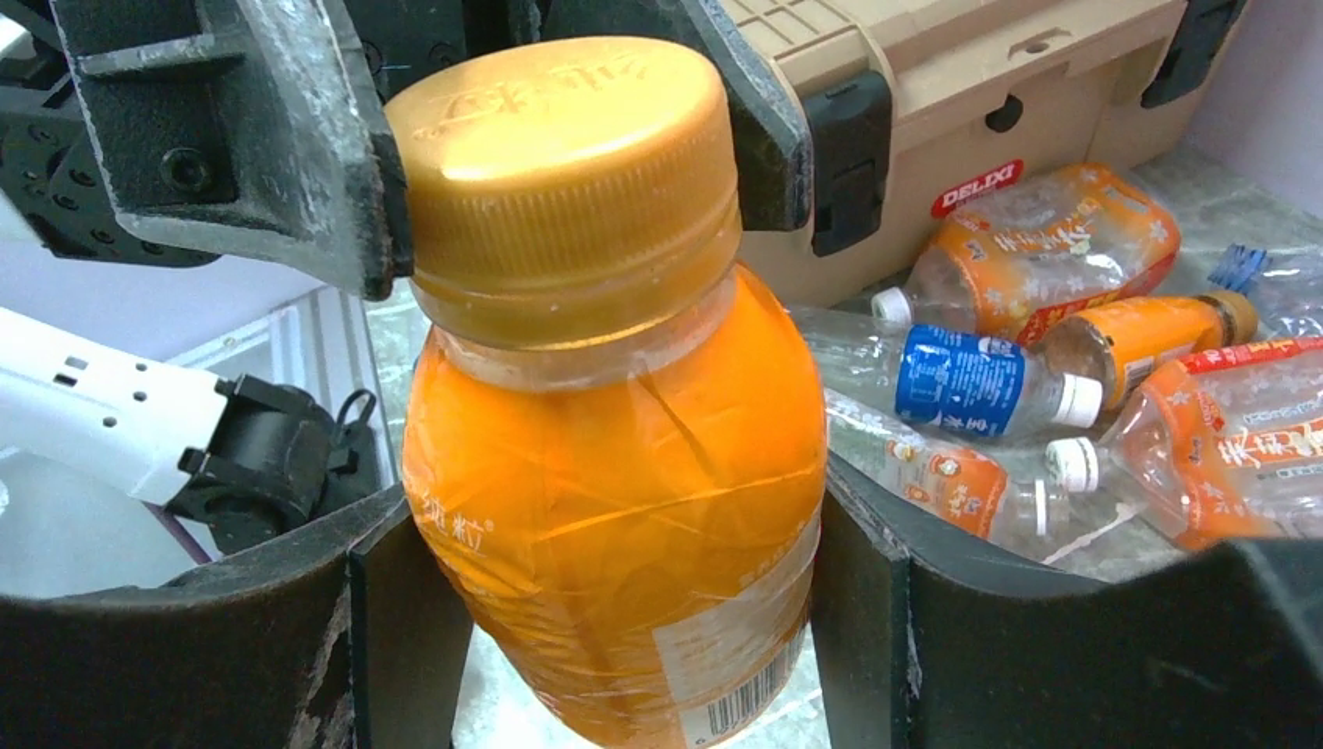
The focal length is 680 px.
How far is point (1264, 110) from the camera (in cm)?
50.7
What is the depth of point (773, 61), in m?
0.362
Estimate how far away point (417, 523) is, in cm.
8.9
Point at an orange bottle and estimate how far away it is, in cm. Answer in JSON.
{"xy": [617, 406], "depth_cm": 7.5}
